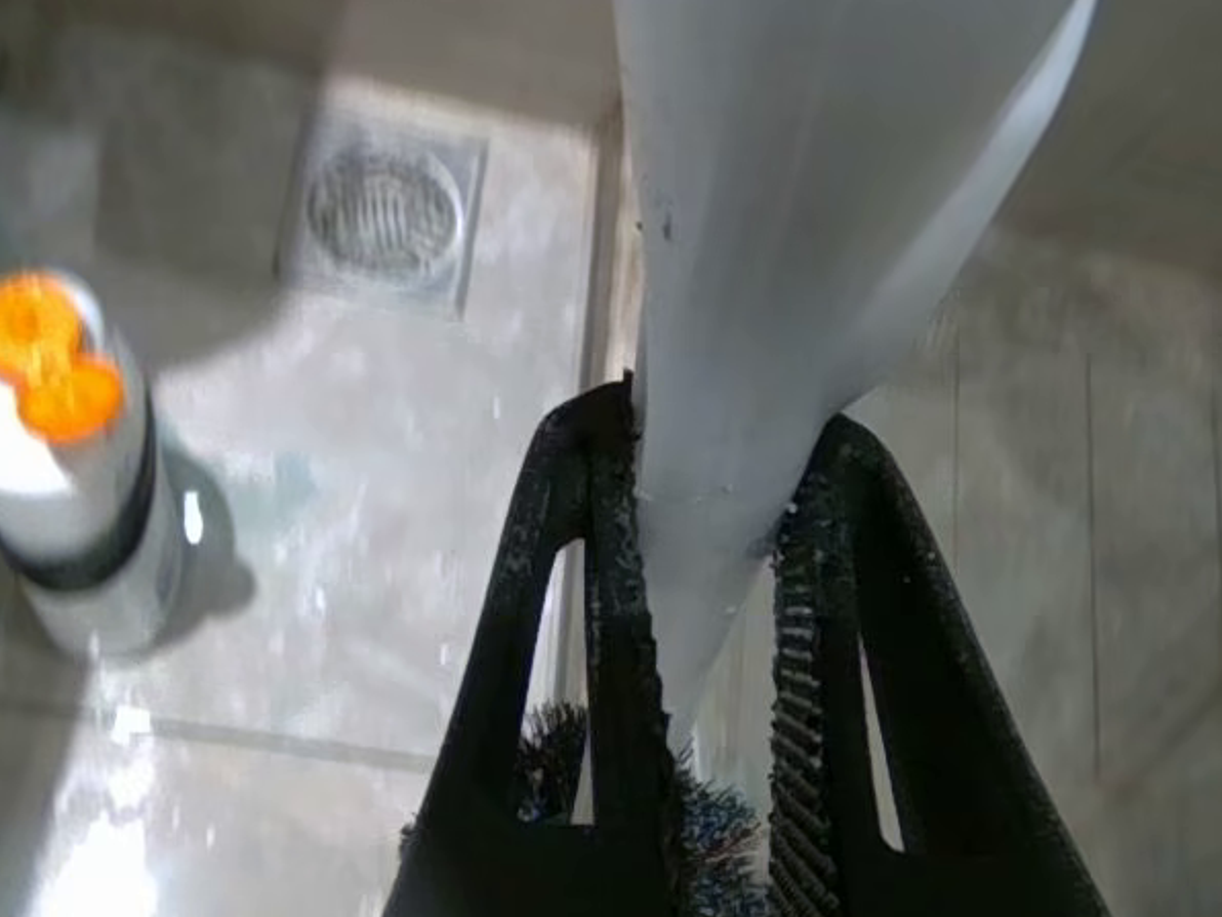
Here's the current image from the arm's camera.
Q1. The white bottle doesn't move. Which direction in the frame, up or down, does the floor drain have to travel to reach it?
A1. down

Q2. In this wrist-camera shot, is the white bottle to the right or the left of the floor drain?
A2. left

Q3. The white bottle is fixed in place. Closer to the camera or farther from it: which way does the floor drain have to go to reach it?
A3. closer

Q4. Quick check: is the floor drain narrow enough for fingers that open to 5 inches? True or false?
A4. true

